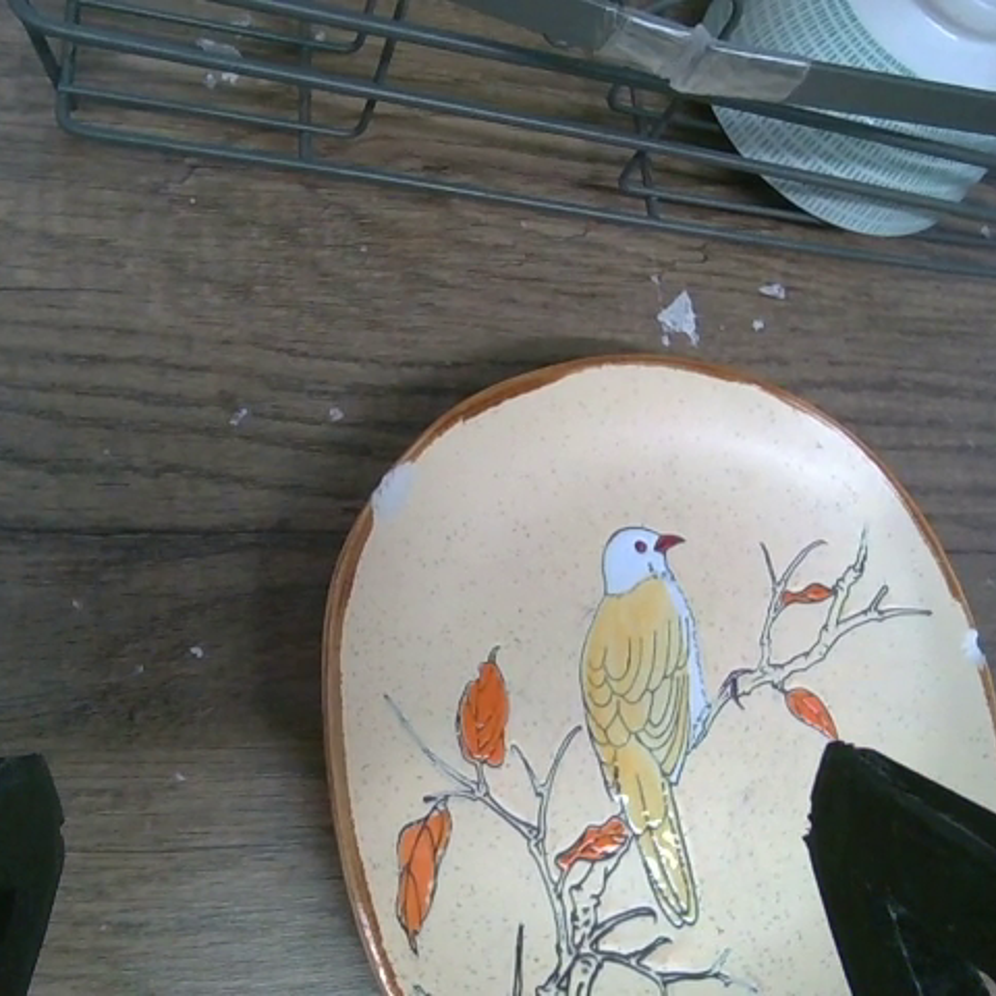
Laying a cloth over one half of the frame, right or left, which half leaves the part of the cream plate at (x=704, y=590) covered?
right
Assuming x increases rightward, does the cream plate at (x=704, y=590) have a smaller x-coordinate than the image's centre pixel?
no
